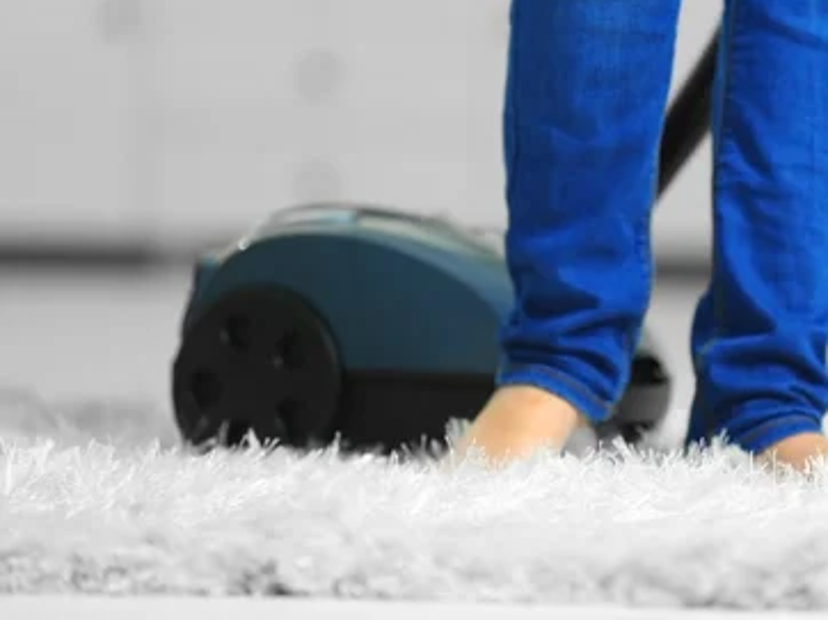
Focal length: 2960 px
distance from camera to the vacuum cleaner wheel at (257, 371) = 8 ft
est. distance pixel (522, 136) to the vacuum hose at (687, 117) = 1 ft
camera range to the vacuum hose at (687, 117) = 8 ft
